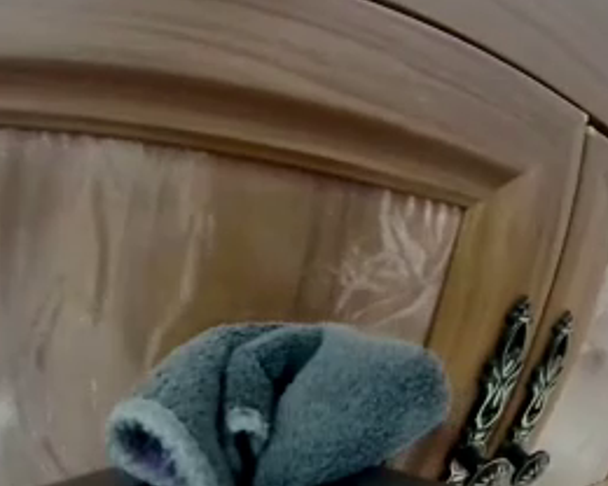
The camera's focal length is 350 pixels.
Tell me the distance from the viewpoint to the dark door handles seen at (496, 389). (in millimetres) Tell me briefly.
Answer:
Somewhere near 131 mm.
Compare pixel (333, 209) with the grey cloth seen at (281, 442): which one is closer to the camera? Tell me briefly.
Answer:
The grey cloth seen at (281, 442).
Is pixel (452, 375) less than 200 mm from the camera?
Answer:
Yes
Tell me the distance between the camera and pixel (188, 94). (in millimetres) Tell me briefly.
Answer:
Looks like 85 mm.
